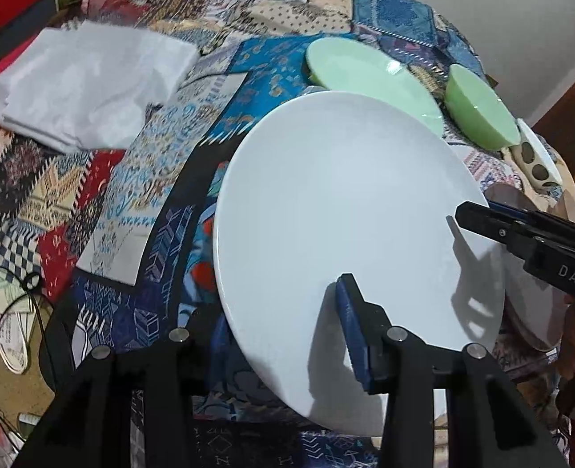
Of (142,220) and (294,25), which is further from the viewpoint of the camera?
(294,25)

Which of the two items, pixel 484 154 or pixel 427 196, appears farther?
pixel 484 154

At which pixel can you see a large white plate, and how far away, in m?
[333, 210], 0.138 m

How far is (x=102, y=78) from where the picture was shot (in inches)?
13.32

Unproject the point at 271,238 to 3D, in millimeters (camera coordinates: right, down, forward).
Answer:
(-6, 2, 114)

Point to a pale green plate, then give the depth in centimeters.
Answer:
[369, 81], 27.8 centimeters

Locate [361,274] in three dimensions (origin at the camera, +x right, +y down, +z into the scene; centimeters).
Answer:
(3.7, 2.0, 13.4)

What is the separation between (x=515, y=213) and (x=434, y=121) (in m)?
0.171

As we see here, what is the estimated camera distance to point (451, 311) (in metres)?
0.142

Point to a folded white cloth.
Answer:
[84, 81]

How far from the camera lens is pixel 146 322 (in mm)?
148

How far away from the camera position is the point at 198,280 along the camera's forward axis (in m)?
0.150

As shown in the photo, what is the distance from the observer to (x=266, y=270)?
0.353 ft

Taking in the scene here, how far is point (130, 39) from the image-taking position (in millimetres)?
344

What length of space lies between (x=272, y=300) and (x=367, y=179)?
90mm

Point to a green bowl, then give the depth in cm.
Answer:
[480,113], 23.7 cm

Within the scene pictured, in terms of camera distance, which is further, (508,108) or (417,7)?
(508,108)

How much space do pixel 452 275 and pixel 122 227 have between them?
241 millimetres

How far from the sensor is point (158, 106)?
12.13 inches

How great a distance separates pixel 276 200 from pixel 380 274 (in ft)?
0.221

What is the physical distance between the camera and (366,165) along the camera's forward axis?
0.502 feet
